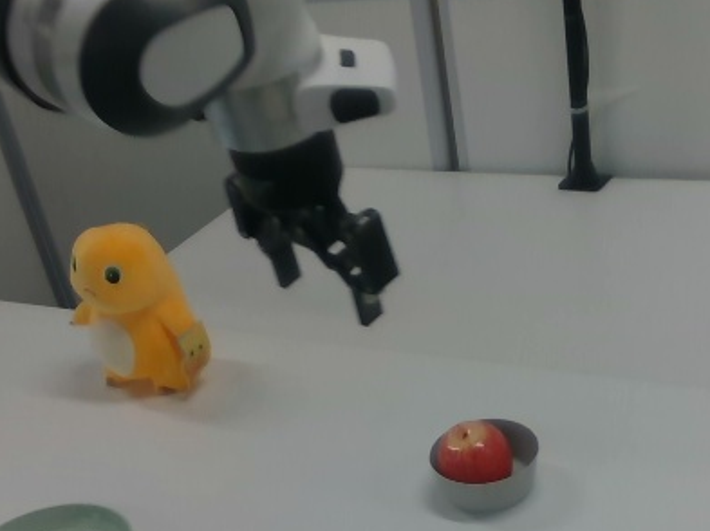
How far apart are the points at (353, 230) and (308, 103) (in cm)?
9.6
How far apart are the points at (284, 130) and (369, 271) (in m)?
0.120
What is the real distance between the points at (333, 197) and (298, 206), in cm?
2.7
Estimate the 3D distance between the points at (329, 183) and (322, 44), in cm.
9.3
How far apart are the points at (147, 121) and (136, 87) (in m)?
0.025
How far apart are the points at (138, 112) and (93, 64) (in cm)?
3.6
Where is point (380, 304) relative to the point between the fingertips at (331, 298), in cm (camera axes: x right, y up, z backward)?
4.1, -0.8, 4.1
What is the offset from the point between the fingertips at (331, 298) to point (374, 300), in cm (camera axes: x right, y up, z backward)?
3.7, -0.6, 4.8
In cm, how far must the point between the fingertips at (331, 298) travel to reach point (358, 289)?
6.9
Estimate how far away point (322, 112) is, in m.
0.718
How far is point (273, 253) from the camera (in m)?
0.872
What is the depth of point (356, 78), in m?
0.712
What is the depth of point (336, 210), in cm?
79.0
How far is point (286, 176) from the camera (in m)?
0.749
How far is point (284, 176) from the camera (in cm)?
74.8
